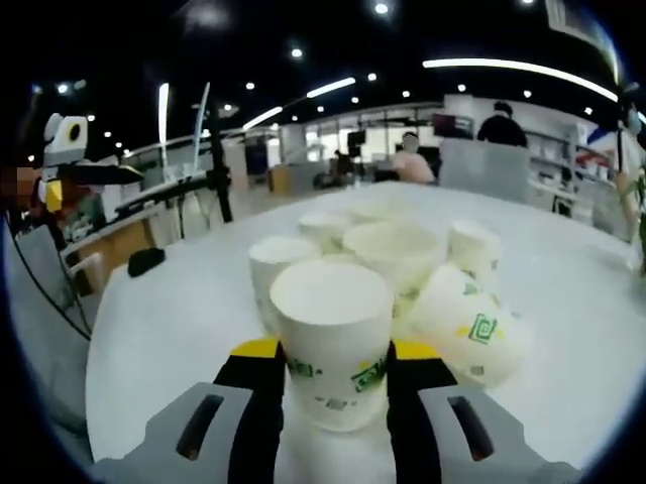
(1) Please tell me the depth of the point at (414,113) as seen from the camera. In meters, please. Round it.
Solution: It's roughly 4.64m from the lens.
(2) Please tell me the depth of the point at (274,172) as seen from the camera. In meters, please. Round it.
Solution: It's roughly 5.27m from the lens.
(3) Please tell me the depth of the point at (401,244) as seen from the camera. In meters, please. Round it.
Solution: It's roughly 0.15m from the lens.
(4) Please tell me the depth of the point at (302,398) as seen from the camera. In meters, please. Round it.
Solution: It's roughly 0.09m from the lens.
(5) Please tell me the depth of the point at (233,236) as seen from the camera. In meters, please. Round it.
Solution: It's roughly 0.44m from the lens.
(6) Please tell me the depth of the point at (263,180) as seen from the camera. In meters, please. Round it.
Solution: It's roughly 5.63m from the lens.
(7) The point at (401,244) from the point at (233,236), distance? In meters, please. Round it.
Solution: About 0.40m.
